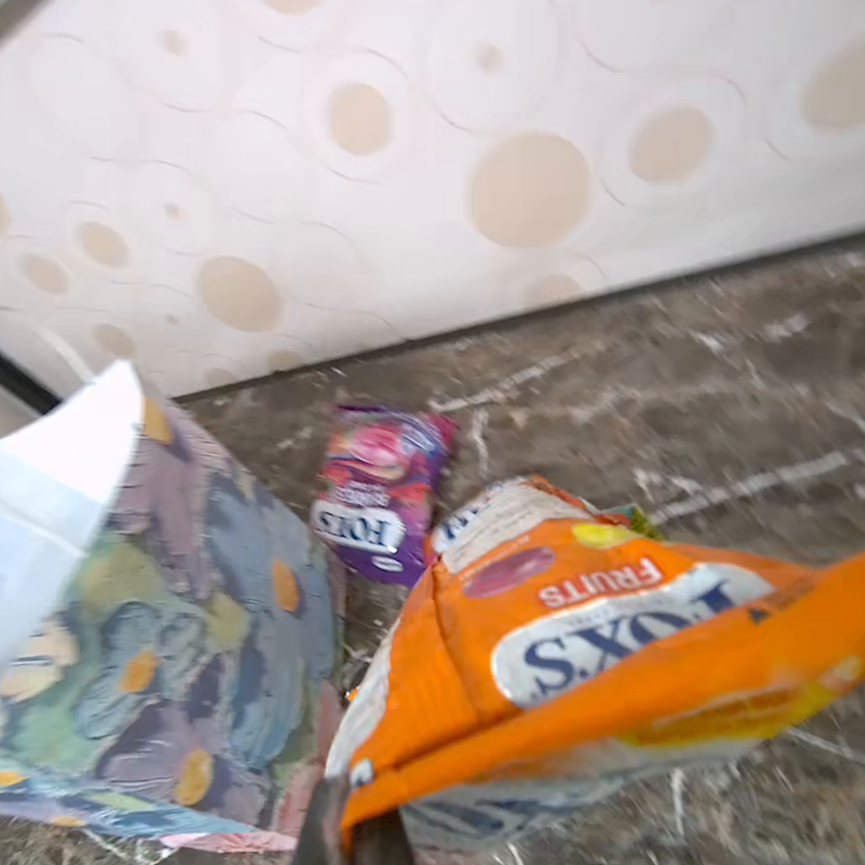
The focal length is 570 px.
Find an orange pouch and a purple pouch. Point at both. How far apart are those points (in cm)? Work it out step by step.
Orange pouch: pixel (640, 646), depth ≈ 8.6 cm
Purple pouch: pixel (382, 496), depth ≈ 49.3 cm
Offset in the image plane ≈ 2.0 cm
Depth offset = 49.3 - 8.6 = 40.7 cm
Total distance = √(offset in the image plane² + depth offset²) = √(2.0² + 40.7²) = 40.7 cm
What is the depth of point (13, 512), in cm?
40.3
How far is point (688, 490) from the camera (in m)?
0.407
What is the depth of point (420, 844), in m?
0.091
